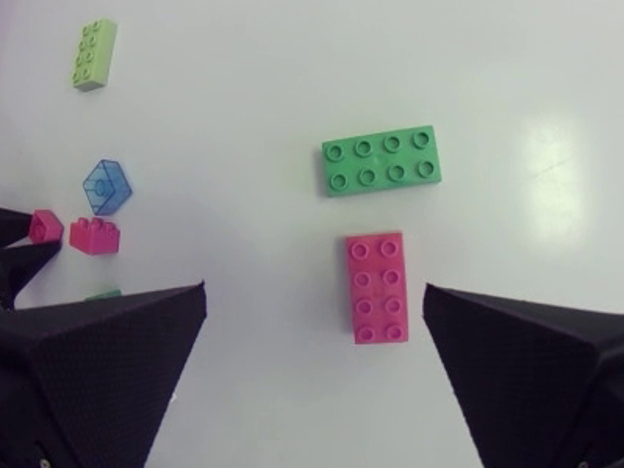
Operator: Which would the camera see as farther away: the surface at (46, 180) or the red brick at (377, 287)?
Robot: surface at (46, 180)
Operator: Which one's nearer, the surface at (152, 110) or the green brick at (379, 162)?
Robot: green brick at (379, 162)
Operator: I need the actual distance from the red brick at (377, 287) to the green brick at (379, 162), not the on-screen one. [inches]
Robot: 2.7
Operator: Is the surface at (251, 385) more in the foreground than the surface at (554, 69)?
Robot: no
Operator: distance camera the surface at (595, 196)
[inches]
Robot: 6.7
